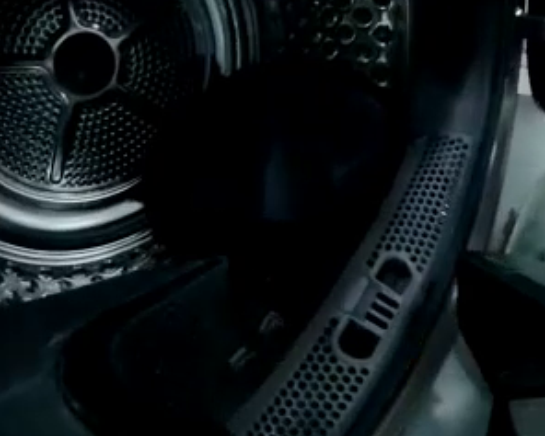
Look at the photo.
Guess how far the spot at (324, 354) is from the lens. A rough figure will do.
=> 183 mm
Which object has the greater depth, the spot at (304, 372) or the spot at (262, 32)?
=> The spot at (262, 32)
Is the spot at (181, 34) or is the perforated rim strip at (382, 326) the farther one from the camera?
=> The spot at (181, 34)
Based on this photo, what's the distance between the perforated rim strip at (382, 326) and the spot at (104, 206)? A rough figure will do.
=> 444 mm
I'd like the distance from the camera to the spot at (98, 146). A rough figure will do.
=> 415 mm
Along the viewing direction, how far away is the spot at (442, 216)? A rough figure will do.
=> 190 mm
What is the depth value of the spot at (104, 206)? A rough figure will do.
=> 453 mm
